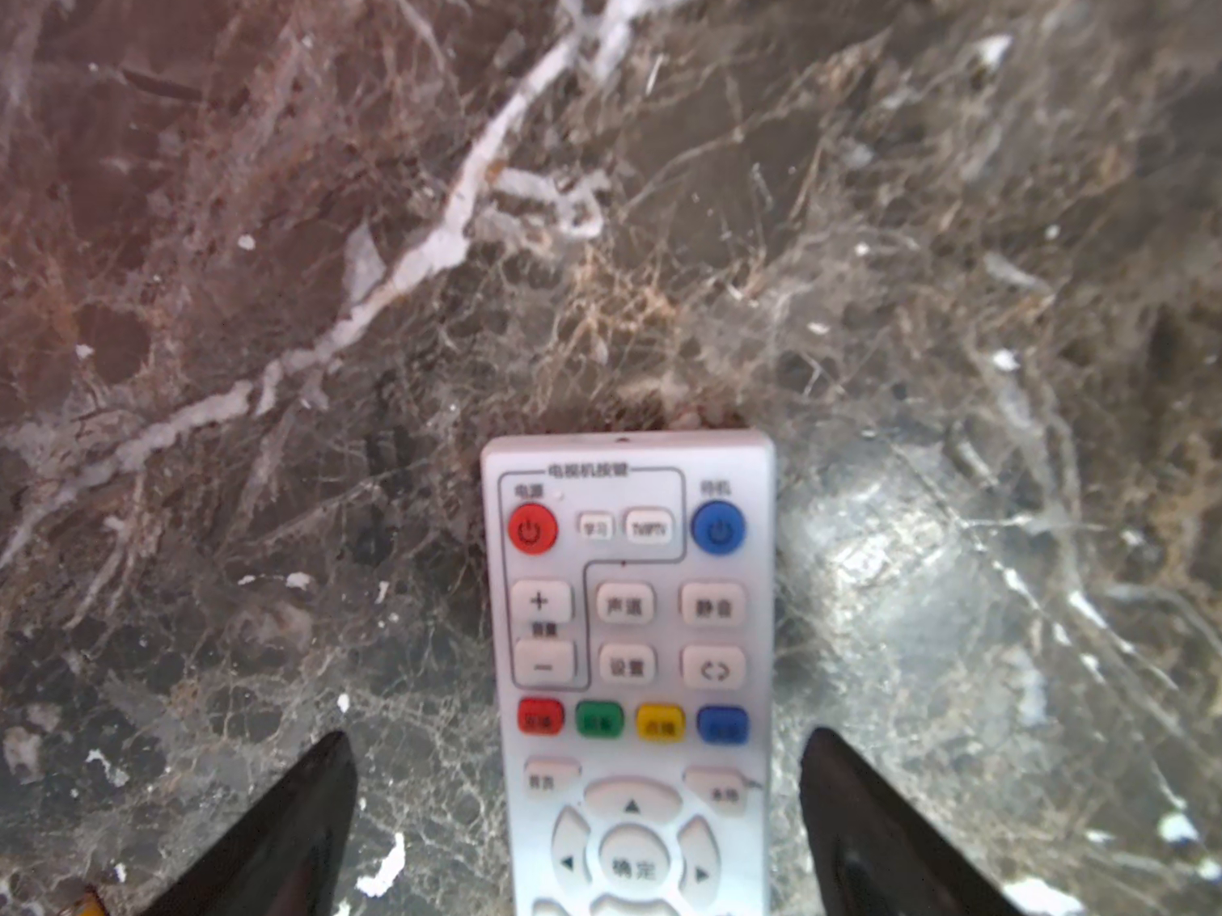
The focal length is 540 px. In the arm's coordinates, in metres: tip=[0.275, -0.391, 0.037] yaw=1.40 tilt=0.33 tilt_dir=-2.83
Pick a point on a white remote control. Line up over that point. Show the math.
White remote control: at (628, 523)
Spot straight below the gripper: (572, 740)
Offset right in the image: about 0.009 m
Offset up in the image: about 0.039 m
Image right, in the arm's axes = (cos(yaw), sin(yaw)) = (cos(1.40), sin(1.40)) = (0.170, 0.985)
Image up, in the arm's axes = (-sin(yaw), cos(yaw)) = (-0.985, 0.170)
Move = offset right * image right + offset up * image up = 0.009 * (0.170, 0.985) + 0.039 * (-0.985, 0.170) = (-0.037, 0.015) m
Goal = tip + move = (0.275, -0.391) + (-0.037, 0.015) = (0.238, -0.376) m
Distance to move = sqrt((-0.037)^2 + 0.015^2) = 0.040 m
Lined up before the move (within 0.02 m)? 0.040 >= 0.02, so no
